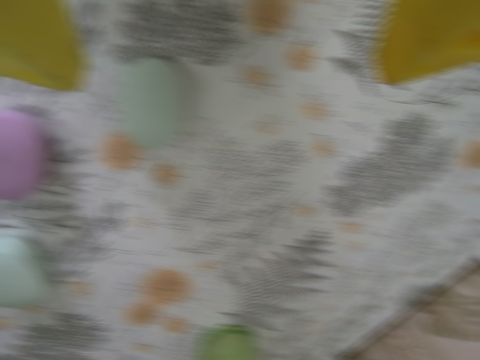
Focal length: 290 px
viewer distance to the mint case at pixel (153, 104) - 192 mm
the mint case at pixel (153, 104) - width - 43 mm
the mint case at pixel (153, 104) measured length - 62 mm
